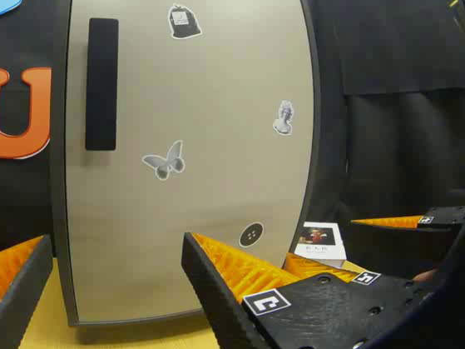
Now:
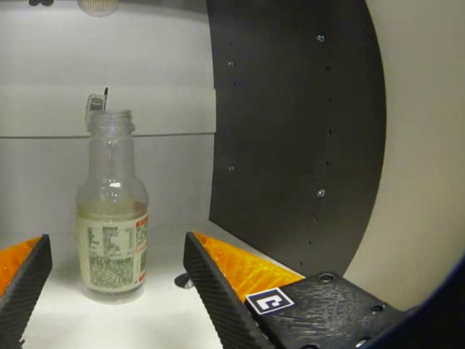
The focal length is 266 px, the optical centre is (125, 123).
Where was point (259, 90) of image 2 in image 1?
hidden
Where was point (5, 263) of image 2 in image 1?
on the gripper
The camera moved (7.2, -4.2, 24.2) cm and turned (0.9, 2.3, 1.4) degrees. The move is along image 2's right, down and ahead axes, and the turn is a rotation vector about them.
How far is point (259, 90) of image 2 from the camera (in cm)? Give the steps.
In image 1: hidden, so can't triangulate
Depth by eye ≈ 29.0 cm
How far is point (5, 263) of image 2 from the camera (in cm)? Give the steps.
In image 1: it moves with the camera, so can't triangulate
Depth by eye ≈ 10.0 cm
